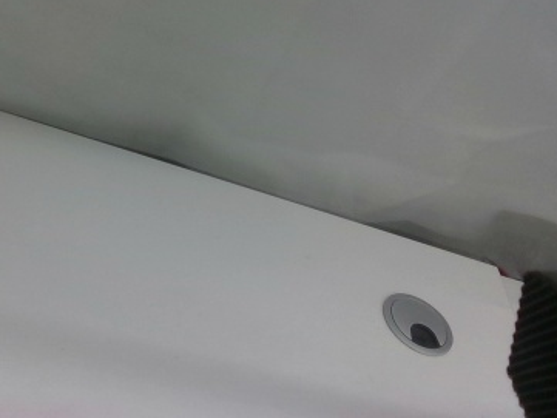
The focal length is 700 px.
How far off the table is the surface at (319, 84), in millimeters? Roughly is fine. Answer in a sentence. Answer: Relative to the table, the height of the surface at (319, 84) is 109 mm.
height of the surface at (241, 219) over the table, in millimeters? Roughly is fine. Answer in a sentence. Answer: Relative to the table, the height of the surface at (241, 219) is 0 mm.
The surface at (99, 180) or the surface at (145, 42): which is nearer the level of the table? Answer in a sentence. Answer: The one that's lower is the surface at (99, 180).
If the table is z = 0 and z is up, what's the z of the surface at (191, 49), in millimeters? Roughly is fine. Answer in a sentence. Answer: The surface at (191, 49) is 104 mm above the table.
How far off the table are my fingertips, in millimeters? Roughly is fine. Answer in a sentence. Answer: The tool tip's height over the table is 255 mm.
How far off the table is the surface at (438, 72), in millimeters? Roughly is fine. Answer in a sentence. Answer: Measured up from the table, the surface at (438, 72) is at 150 mm.
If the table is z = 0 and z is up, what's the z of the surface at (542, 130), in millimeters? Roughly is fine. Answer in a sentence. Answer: The surface at (542, 130) is 126 mm above the table.
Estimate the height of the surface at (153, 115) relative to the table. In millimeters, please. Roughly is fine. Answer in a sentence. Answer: The surface at (153, 115) is 32 mm above the table.
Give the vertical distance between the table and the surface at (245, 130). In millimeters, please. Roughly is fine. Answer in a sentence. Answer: Measured up from the table, the surface at (245, 130) is at 44 mm.
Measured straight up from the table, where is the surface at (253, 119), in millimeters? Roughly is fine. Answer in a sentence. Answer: The surface at (253, 119) is 58 mm above the table.
